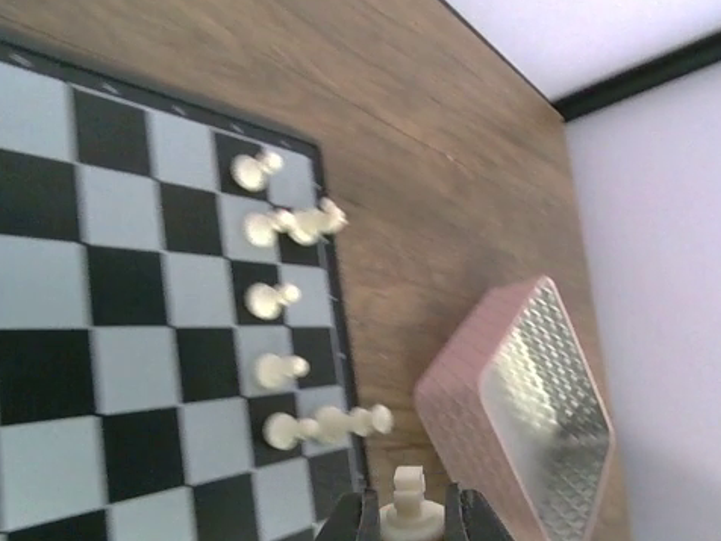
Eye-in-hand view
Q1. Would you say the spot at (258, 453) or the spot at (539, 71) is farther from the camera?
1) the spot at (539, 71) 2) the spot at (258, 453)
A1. 1)

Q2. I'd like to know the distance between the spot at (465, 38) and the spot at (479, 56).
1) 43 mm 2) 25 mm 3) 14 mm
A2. 2)

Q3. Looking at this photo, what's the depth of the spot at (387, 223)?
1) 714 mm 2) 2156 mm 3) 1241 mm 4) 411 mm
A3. 4)

